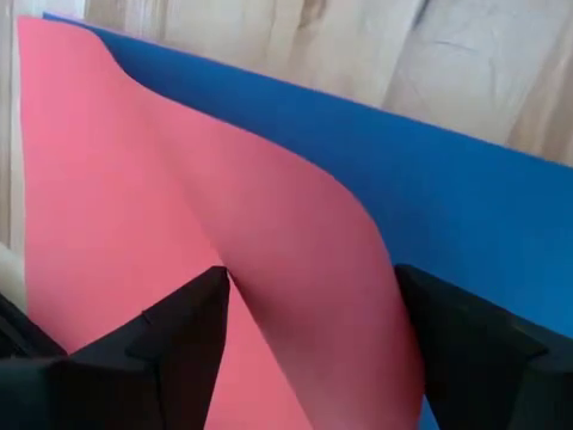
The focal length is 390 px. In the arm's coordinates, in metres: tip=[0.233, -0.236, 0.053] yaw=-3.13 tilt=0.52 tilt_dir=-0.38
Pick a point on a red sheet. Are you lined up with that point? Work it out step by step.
Red sheet: pixel (313, 275)
Spot straight below the gripper: (315, 285)
Offset right in the picture: about 0.001 m
Offset up in the picture: about 0.004 m
Picture right, in the arm's axes = (cos(yaw), sin(yaw)) = (cos(-3.13), sin(-3.13)) = (-1.000, -0.012)
Picture up, in the arm's axes = (-sin(yaw), cos(yaw)) = (0.012, -1.000)
Move = offset right * picture right + offset up * picture up = 0.001 * (-1.000, -0.012) + 0.004 * (0.012, -1.000) = (-0.001, -0.004) m
New position = tip + move = (0.233, -0.236) + (-0.001, -0.004) = (0.232, -0.240) m
Distance to move = sqrt((-0.001)^2 + (-0.004)^2) = 0.004 m
Lined up (within 0.02 m)? 0.004 < 0.02, so yes
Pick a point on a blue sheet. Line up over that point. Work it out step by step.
Blue sheet: pixel (492, 203)
Spot straight below the gripper: (315, 285)
Offset right in the picture: about 0.043 m
Offset up in the picture: about 0.021 m
Picture right, in the arm's axes = (cos(yaw), sin(yaw)) = (cos(-3.13), sin(-3.13)) = (-1.000, -0.012)
Picture up, in the arm's axes = (-sin(yaw), cos(yaw)) = (0.012, -1.000)
Move = offset right * picture right + offset up * picture up = 0.043 * (-1.000, -0.012) + 0.021 * (0.012, -1.000) = (-0.043, -0.022) m
New position = tip + move = (0.233, -0.236) + (-0.043, -0.022) = (0.190, -0.258) m
Distance to move = sqrt((-0.043)^2 + (-0.022)^2) = 0.048 m
Already lined up (within 0.02 m)? 0.048 >= 0.02, so no
